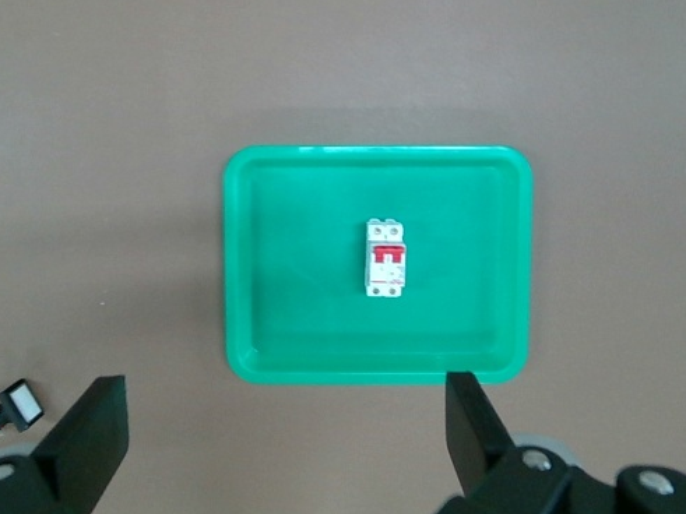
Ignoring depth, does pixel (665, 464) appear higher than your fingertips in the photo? no
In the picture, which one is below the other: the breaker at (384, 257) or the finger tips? the finger tips
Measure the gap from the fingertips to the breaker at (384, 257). 15.4 in
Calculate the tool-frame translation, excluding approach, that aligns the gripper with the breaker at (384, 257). 3.1 in to the right, then 2.2 in down
